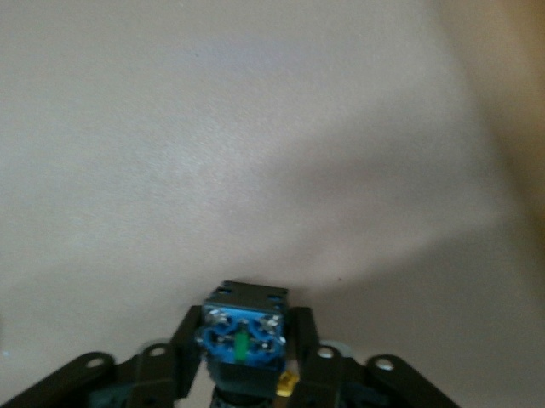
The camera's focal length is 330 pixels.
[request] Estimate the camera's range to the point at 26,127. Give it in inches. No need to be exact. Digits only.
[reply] 7
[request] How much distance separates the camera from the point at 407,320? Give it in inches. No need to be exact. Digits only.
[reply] 6
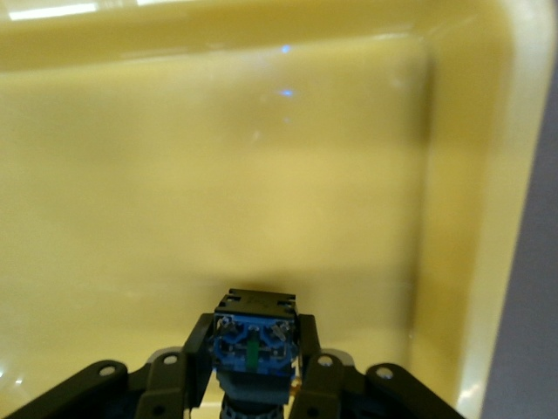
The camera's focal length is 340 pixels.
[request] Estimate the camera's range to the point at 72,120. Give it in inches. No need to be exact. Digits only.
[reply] 6
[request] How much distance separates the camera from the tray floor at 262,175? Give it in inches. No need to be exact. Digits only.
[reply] 6
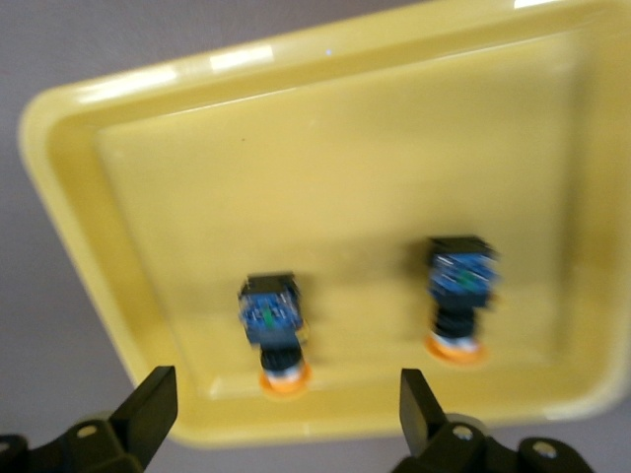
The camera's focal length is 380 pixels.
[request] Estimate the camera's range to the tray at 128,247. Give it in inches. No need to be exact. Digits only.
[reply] 10
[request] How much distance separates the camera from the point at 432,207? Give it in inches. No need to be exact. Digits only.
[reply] 9
